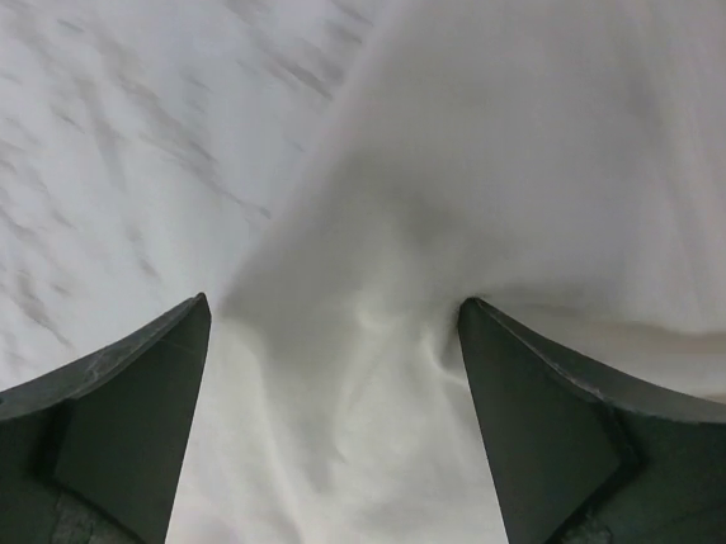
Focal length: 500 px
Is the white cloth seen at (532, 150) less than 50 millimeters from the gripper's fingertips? no
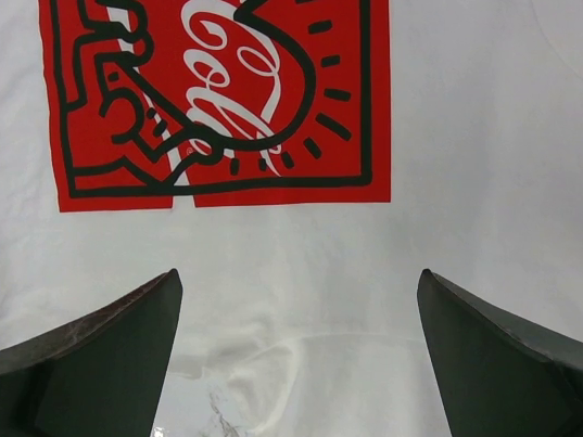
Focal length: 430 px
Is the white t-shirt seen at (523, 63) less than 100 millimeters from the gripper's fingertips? no
